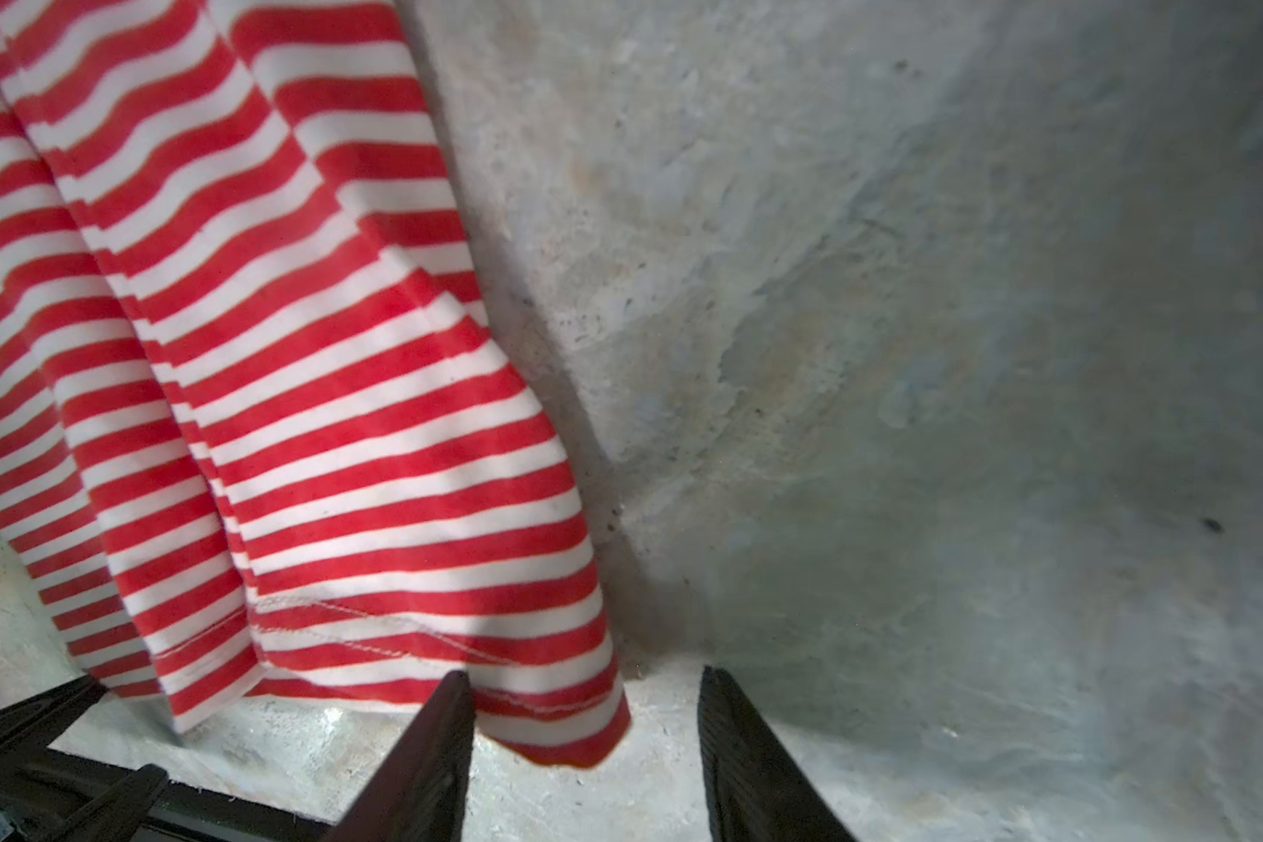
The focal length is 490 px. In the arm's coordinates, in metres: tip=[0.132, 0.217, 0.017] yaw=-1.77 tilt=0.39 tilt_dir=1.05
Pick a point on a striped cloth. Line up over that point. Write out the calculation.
Striped cloth: pixel (227, 407)
Going straight down, the gripper lands at: (576, 697)
Error right in the picture ~ -0.086 m
Error up in the picture ~ 0.044 m
Picture right, in the arm's axes = (cos(yaw), sin(yaw)) = (cos(-1.77), sin(-1.77)) = (-0.198, -0.980)
Picture up, in the arm's axes = (-sin(yaw), cos(yaw)) = (0.980, -0.198)
Move = error right * picture right + error up * picture up = -0.086 * (-0.198, -0.980) + 0.044 * (0.980, -0.198) = (0.060, 0.076) m
New position = tip + move = (0.132, 0.217) + (0.060, 0.076) = (0.192, 0.293) m
Distance to move = sqrt(0.060**2 + 0.076**2) = 0.097 m
Lined up to begin with (within 0.02 m)? 0.097 >= 0.02, so no
